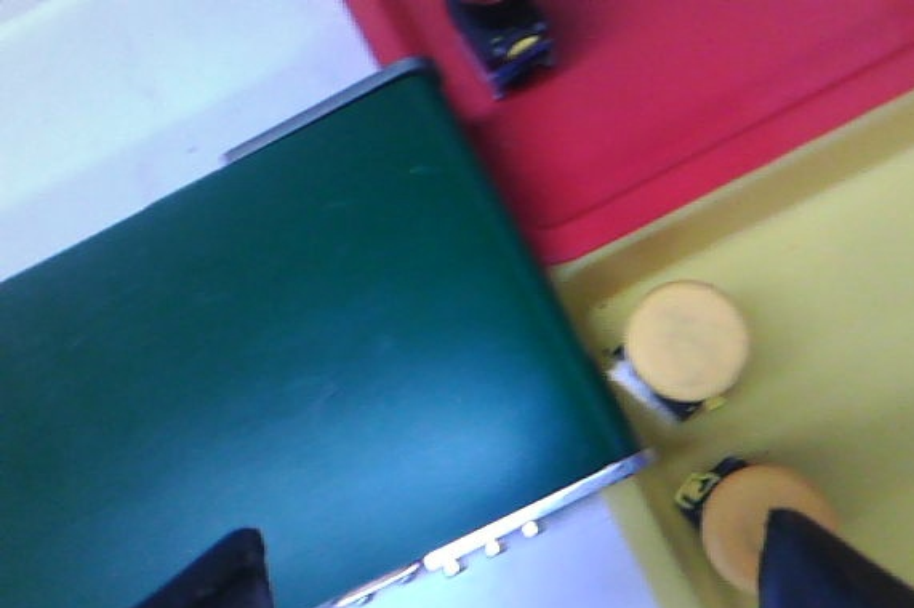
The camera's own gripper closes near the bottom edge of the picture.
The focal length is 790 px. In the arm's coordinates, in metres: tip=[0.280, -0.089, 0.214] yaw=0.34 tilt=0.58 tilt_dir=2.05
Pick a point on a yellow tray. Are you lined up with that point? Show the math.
Yellow tray: at (866, 252)
Spot straight below the gripper: (572, 556)
Error right in the image ~ 0.122 m
Error up in the image ~ 0.116 m
Image right, in the arm's axes = (cos(yaw), sin(yaw)) = (cos(0.34), sin(0.34)) = (0.943, 0.333)
Image up, in the arm's axes = (-sin(yaw), cos(yaw)) = (-0.333, 0.943)
Move = error right * image right + error up * image up = 0.122 * (0.943, 0.333) + 0.116 * (-0.333, 0.943) = (0.076, 0.150) m
Goal = tip + move = (0.280, -0.089) + (0.076, 0.150) = (0.356, 0.061) m
Distance to move = sqrt(0.076**2 + 0.150**2) = 0.168 m
Lined up (within 0.02 m)? 0.168 >= 0.02, so no
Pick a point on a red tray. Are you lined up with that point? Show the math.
Red tray: at (669, 96)
Spot straight below the gripper: (572, 556)
Error right in the image ~ 0.048 m
Error up in the image ~ 0.188 m
Image right, in the arm's axes = (cos(yaw), sin(yaw)) = (cos(0.34), sin(0.34)) = (0.943, 0.333)
Image up, in the arm's axes = (-sin(yaw), cos(yaw)) = (-0.333, 0.943)
Move = error right * image right + error up * image up = 0.048 * (0.943, 0.333) + 0.188 * (-0.333, 0.943) = (-0.017, 0.193) m
Goal = tip + move = (0.280, -0.089) + (-0.017, 0.193) = (0.263, 0.104) m
Distance to move = sqrt((-0.017)**2 + 0.193**2) = 0.194 m
Lined up (within 0.02 m)? 0.194 >= 0.02, so no
